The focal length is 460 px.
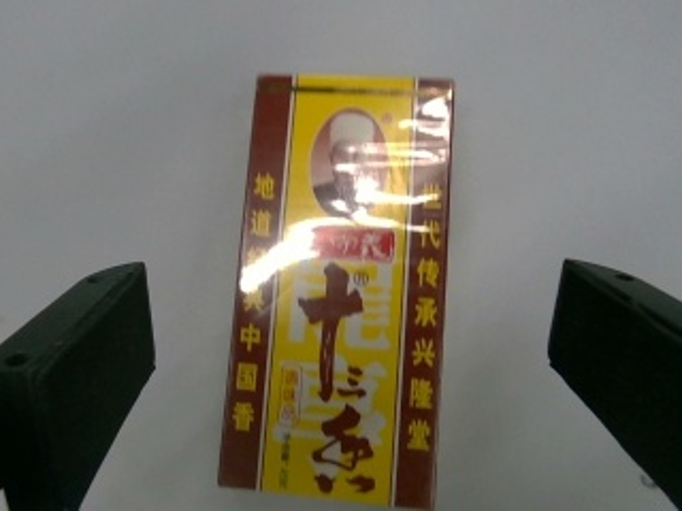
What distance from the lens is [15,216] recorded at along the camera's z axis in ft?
0.52

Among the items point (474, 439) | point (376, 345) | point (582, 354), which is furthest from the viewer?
point (474, 439)

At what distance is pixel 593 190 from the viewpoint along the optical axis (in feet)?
0.51

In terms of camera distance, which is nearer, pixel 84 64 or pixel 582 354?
pixel 582 354

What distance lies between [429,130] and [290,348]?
73 mm

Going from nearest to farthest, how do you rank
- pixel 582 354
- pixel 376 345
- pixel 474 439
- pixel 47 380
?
pixel 47 380 < pixel 582 354 < pixel 376 345 < pixel 474 439

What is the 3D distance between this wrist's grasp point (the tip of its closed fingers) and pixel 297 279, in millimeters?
21

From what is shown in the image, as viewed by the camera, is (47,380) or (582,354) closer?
(47,380)

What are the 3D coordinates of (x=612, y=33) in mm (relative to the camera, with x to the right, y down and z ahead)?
(91, -75, 162)

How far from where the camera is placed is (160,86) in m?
0.16

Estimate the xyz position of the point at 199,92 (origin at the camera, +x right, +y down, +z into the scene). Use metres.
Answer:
(-0.051, -0.059, 0.163)

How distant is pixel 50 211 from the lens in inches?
6.25

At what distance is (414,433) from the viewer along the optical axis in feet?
0.41

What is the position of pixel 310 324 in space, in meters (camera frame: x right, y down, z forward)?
(-0.009, 0.019, 0.129)

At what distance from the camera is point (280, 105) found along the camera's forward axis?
0.14 m

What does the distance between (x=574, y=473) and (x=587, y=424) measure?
0.050ft

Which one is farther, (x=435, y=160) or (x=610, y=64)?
(x=610, y=64)

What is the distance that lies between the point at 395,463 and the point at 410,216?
6.7 cm

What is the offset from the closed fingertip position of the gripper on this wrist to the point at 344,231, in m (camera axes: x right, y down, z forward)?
(0.000, -0.014, 0.018)

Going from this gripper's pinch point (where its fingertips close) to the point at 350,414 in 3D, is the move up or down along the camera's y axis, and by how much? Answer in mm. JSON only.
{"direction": "down", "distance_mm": 35}

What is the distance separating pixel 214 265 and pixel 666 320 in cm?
12.4

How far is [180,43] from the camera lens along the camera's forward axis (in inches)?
6.50

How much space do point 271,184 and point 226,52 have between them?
0.07 meters

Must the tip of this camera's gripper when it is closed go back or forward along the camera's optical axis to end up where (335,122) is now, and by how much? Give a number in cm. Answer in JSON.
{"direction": "forward", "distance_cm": 2.2}

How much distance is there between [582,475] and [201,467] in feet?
0.39

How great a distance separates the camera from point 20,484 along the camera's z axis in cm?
6.0

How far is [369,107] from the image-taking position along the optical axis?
13.6cm
